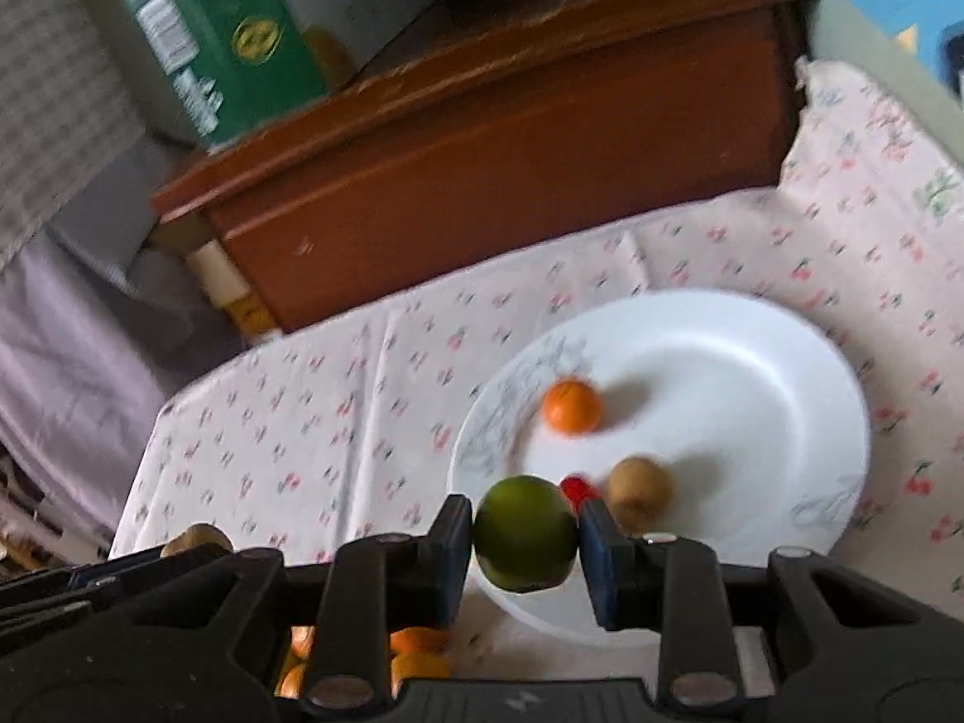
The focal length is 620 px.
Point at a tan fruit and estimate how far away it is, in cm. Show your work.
Position in the image: (640, 482)
Endpoints: (608, 477), (665, 510)
Size in pixels = √((665 - 608)² + (510 - 477)²) = 66 px
True size ≈ 2.9 cm
Depth = focal length · true size / size in pixels = 620 · 2.9 / 66 = 27.2 cm
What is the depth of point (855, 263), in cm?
32.6
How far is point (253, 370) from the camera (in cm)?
48.6
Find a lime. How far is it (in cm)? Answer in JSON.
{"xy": [528, 532], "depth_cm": 13.5}
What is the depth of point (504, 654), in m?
0.25
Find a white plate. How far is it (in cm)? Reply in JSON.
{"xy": [779, 381], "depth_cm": 29.0}
